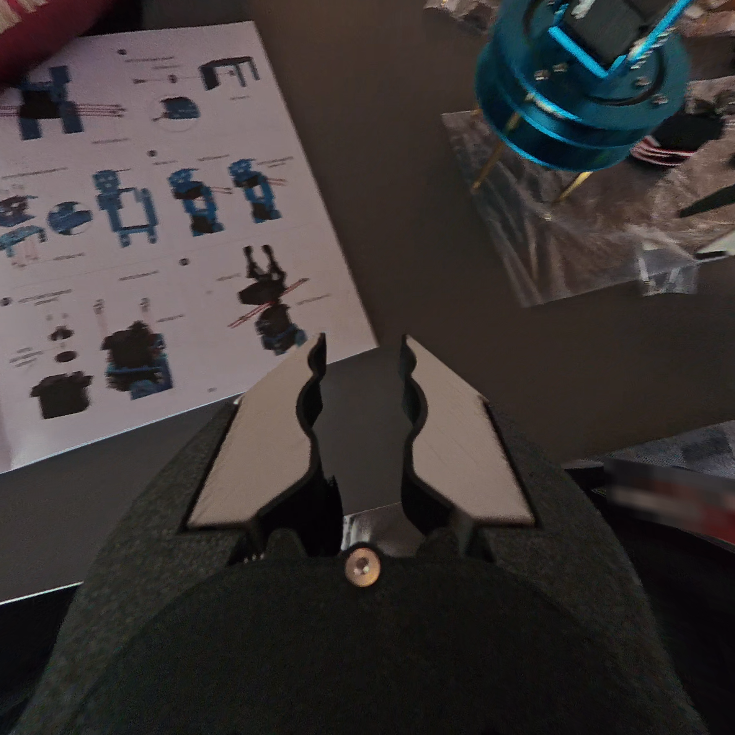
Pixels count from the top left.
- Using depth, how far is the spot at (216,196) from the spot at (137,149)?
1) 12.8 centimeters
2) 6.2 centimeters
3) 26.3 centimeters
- 2)
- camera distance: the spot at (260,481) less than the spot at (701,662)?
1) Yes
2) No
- 1)
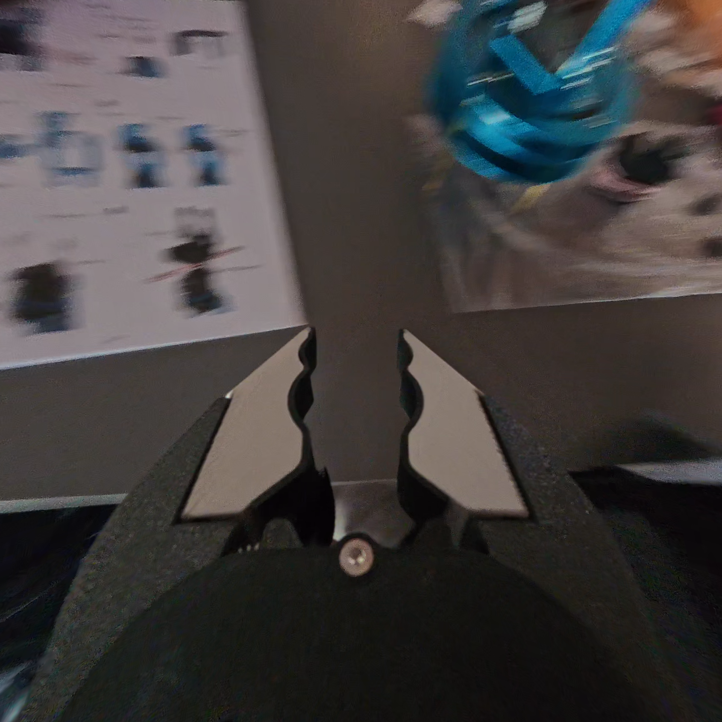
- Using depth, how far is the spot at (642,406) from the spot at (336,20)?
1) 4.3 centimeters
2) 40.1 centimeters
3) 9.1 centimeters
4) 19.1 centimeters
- 2)
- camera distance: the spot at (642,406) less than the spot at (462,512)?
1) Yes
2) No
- 2)
